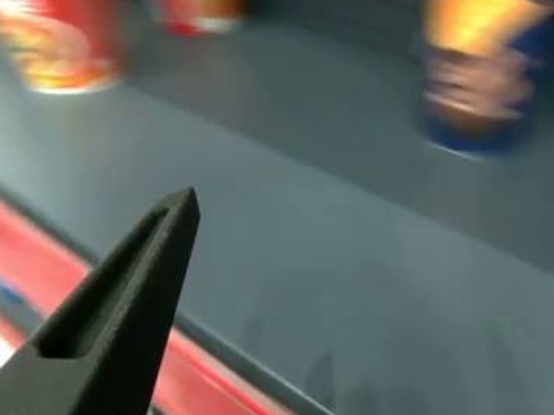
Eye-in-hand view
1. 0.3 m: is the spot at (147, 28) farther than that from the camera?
Yes
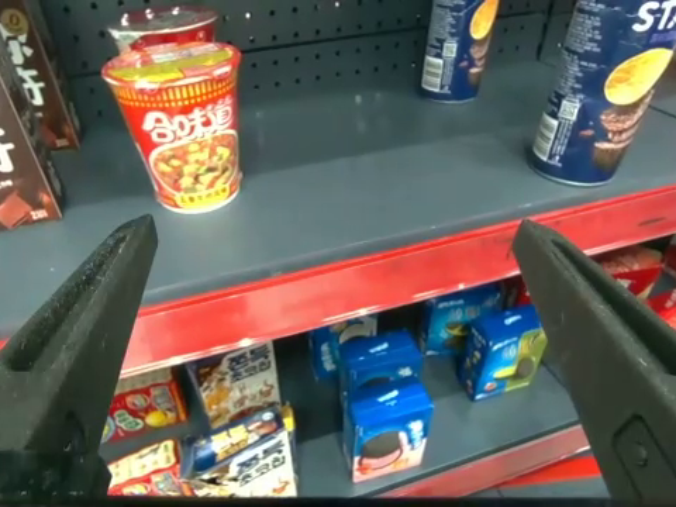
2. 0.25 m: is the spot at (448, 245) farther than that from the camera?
Yes
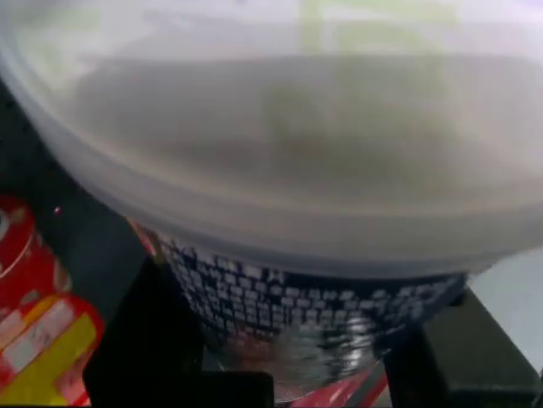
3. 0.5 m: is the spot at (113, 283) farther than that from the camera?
No
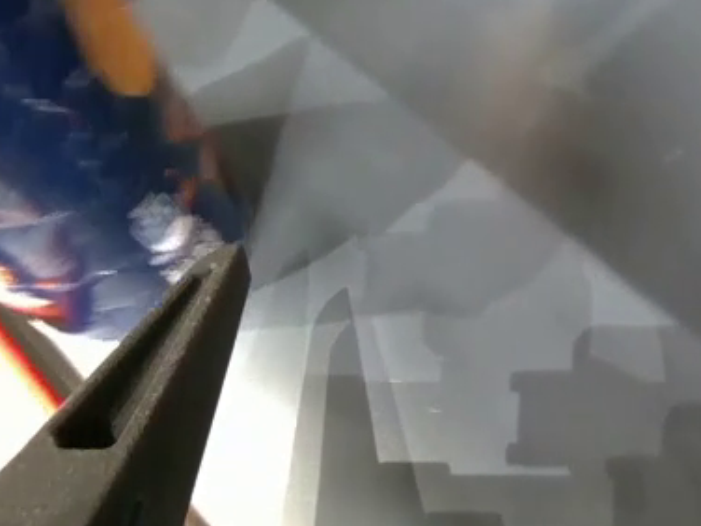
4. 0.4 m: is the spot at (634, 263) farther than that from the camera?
No
